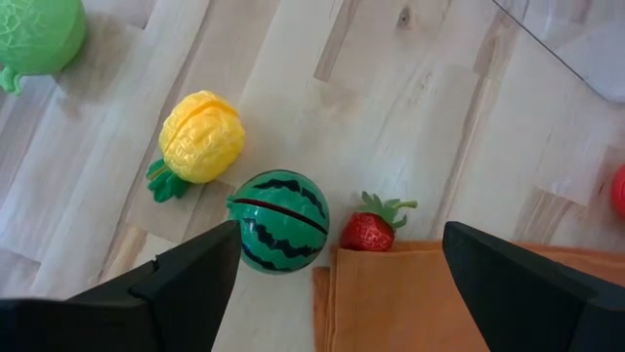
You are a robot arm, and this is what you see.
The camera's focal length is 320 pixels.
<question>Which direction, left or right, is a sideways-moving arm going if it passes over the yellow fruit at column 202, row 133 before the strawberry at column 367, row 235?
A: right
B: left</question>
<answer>A</answer>
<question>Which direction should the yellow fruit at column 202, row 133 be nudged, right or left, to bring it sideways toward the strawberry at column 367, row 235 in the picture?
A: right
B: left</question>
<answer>A</answer>
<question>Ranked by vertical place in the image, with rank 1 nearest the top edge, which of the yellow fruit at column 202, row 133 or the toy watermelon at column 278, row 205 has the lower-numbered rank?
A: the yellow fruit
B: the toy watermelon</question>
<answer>A</answer>
